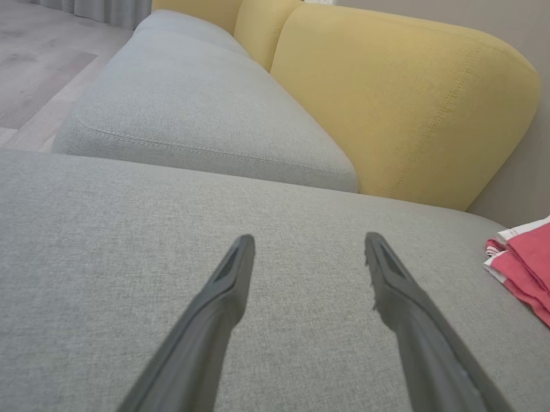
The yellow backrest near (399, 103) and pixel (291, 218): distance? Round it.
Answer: 45 cm
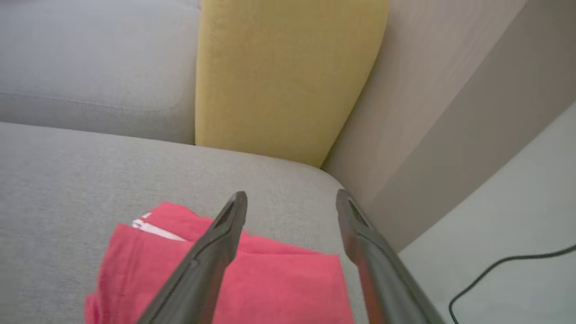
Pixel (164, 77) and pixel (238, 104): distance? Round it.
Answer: 29 cm
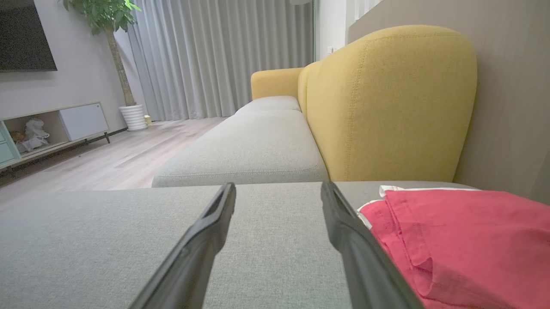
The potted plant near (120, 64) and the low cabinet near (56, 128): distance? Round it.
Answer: 147 cm
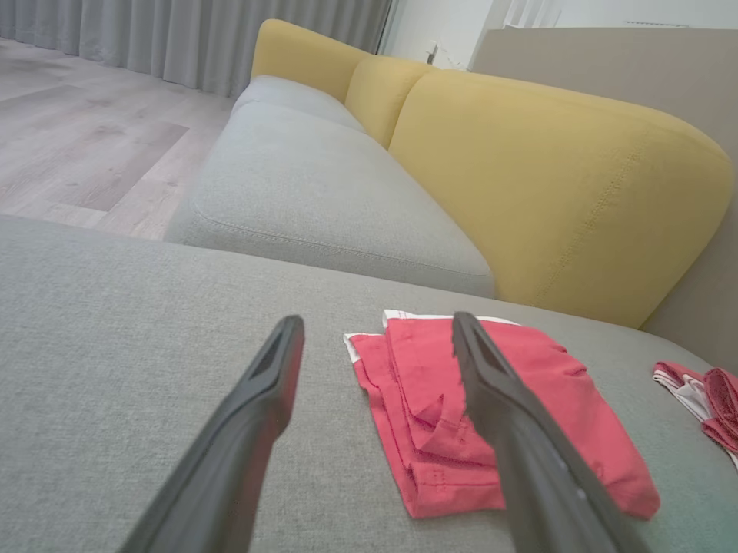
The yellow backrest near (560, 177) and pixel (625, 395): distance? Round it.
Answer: 42 cm
